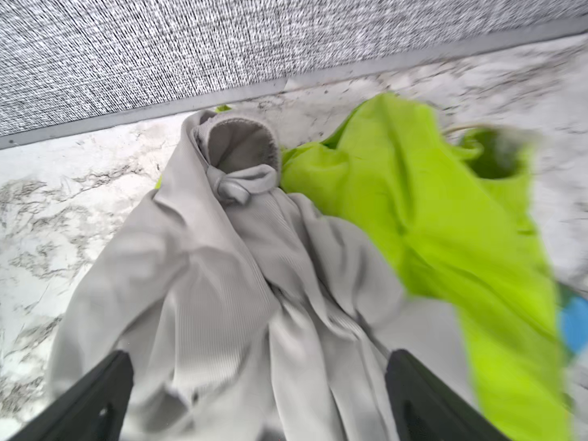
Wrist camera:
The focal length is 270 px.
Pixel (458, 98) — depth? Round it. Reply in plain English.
30 centimetres or so.
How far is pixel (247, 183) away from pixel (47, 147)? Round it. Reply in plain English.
The distance is about 36 centimetres.
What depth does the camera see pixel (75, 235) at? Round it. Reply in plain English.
Roughly 30 centimetres from the viewpoint.
